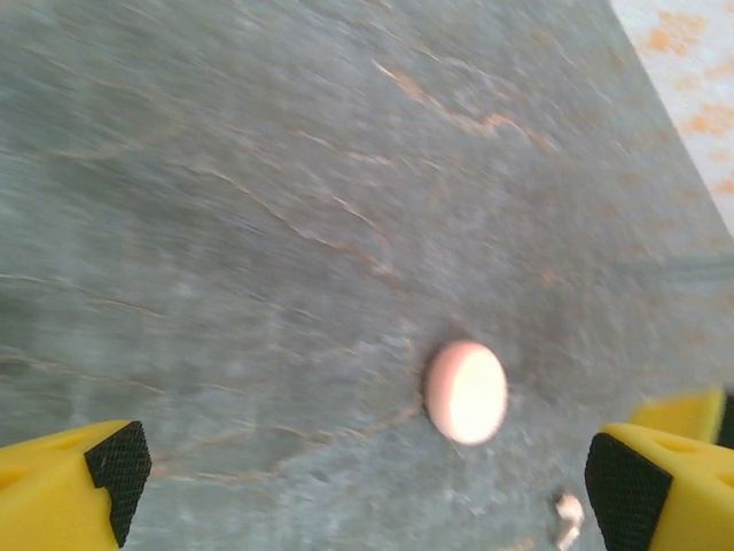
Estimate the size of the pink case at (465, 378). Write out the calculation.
Real size ≈ 5.0 cm
Endpoints: (465, 340), (465, 444)
Size in the image = 444 - 340 = 104 px
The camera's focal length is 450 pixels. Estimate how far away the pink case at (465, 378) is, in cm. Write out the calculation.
Depth = focal length × real size / size in the image = 450 × 5.0 / 104 = 21.6 cm
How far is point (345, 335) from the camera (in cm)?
19.5
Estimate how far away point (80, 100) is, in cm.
13.8
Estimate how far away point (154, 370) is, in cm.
14.4
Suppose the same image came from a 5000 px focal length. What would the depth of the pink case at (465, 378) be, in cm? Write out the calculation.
Depth = focal length × real size / size in the image = 5000 × 5.0 / 104 = 240.4 cm
